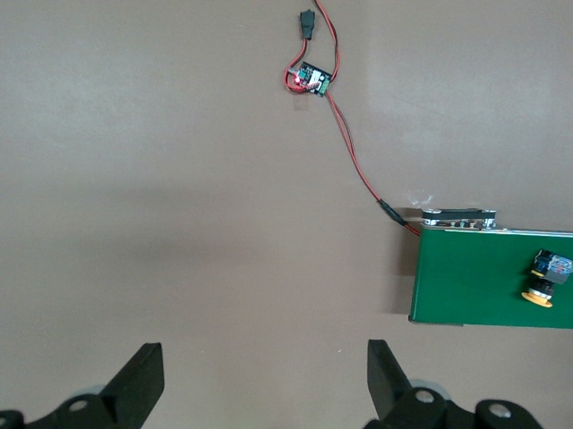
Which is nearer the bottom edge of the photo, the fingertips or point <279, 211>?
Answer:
the fingertips
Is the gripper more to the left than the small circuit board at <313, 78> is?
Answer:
yes
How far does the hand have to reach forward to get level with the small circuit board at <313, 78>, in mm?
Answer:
about 376 mm
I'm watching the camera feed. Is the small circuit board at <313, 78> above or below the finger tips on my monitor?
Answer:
above
